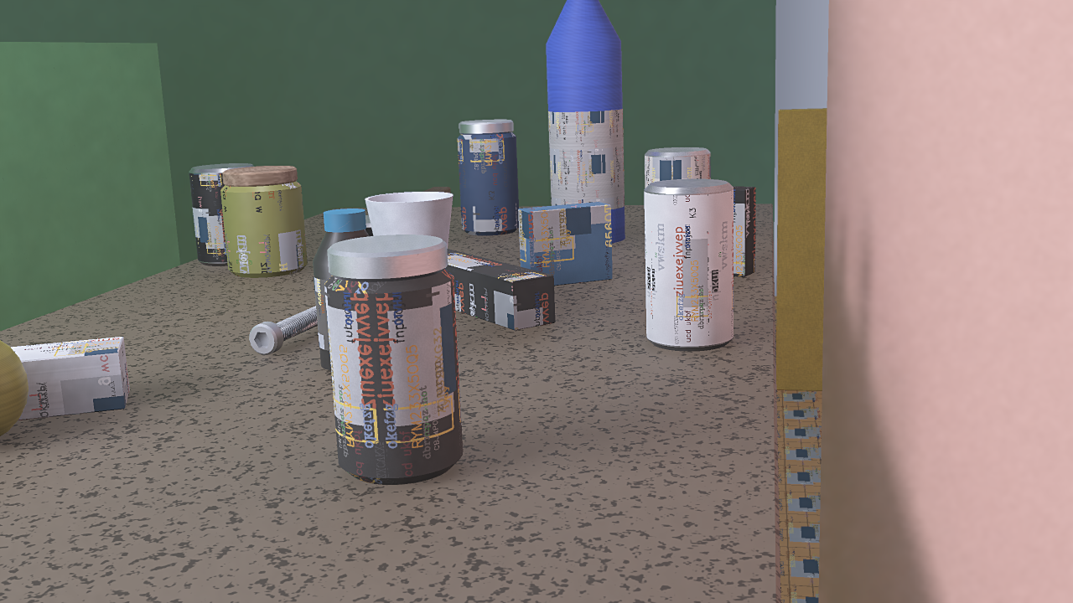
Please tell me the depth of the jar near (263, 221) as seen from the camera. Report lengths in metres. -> About 1.180 m from the camera.
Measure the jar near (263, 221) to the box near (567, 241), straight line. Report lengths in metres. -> It comes to 0.328 m.
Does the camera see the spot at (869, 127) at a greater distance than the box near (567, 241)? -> No
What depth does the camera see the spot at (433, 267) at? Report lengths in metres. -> Roughly 0.581 m from the viewpoint.
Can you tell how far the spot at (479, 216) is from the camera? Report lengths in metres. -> 1.416 m, roughly.
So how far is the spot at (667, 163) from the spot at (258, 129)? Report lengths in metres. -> About 2.686 m.
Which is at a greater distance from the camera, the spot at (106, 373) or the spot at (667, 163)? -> The spot at (667, 163) is further.
